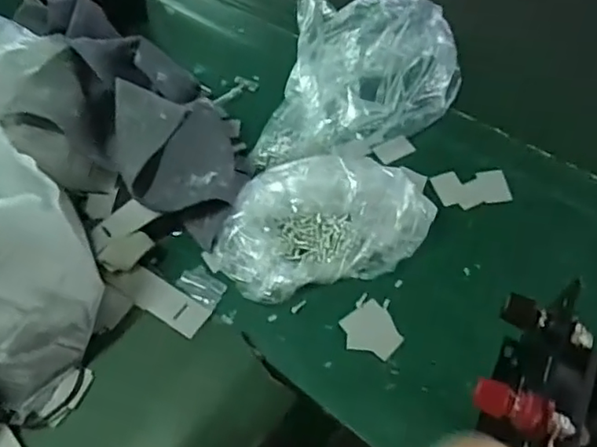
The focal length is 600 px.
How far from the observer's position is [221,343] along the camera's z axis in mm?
430

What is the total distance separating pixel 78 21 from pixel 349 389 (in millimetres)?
416

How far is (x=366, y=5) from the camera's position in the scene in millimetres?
592

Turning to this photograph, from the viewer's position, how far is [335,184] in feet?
1.583

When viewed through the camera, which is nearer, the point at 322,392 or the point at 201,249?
the point at 322,392

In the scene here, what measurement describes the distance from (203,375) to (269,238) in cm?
11.3

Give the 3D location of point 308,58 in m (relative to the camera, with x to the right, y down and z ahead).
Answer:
(0.009, -0.155, 0.558)

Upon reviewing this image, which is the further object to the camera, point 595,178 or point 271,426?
point 595,178

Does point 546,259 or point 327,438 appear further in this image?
point 546,259

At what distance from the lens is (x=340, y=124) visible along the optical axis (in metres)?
0.505

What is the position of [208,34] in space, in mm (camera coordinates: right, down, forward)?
(-102, -216, 675)

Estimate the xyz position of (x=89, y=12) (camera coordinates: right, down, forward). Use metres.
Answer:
(-0.199, -0.202, 0.569)

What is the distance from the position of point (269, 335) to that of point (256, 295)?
0.100ft

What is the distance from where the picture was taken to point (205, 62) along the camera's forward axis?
25.09 inches

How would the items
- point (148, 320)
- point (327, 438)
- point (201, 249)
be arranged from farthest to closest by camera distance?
point (201, 249), point (148, 320), point (327, 438)

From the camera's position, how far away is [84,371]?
1.390 ft

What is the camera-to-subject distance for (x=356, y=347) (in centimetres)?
42.7

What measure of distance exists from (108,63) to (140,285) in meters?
0.209

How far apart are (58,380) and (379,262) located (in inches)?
9.54

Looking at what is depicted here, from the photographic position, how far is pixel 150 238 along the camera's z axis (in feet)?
1.599

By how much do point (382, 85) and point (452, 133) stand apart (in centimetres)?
8.3

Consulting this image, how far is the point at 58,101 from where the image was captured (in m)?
0.503

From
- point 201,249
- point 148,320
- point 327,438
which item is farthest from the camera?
point 201,249
